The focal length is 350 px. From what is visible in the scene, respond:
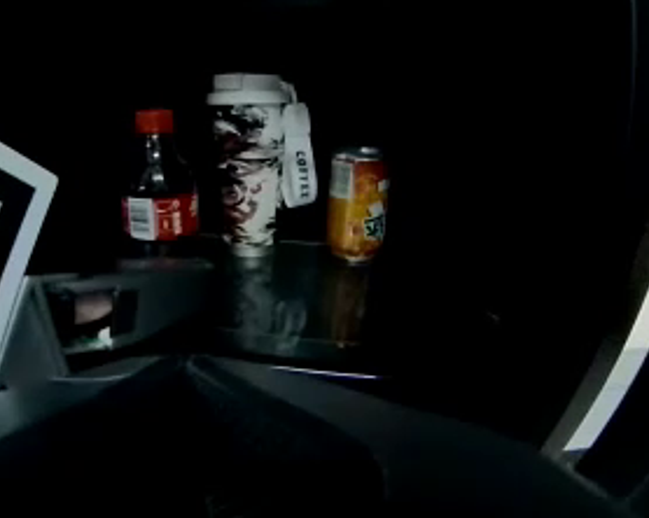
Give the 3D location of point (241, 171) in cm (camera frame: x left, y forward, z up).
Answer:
(7.8, 33.0, 8.5)

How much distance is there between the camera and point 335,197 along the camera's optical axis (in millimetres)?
371

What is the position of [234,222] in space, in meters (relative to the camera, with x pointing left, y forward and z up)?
(0.092, 0.360, 0.037)

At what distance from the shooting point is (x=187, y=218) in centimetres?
24.2

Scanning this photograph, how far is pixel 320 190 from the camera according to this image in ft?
1.278

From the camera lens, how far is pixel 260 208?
13.88 inches

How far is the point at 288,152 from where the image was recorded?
13.25 inches

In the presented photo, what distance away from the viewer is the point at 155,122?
0.706ft

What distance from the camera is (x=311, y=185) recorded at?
353 mm

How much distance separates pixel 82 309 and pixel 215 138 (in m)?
0.250

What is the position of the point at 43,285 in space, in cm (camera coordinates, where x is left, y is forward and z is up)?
(8.3, 8.5, -1.2)

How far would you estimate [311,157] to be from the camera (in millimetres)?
346

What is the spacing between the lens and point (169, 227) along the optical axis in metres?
0.233
